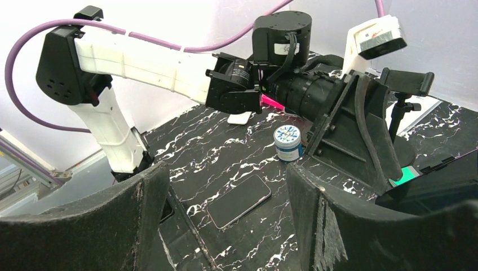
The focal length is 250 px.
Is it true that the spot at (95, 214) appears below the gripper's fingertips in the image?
Yep.
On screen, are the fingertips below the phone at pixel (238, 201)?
Nope.
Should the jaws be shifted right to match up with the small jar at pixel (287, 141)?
Yep
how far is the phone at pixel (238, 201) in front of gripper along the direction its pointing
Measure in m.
0.170 meters ahead.
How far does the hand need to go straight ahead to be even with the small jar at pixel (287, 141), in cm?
The small jar at pixel (287, 141): 27.8 centimeters.
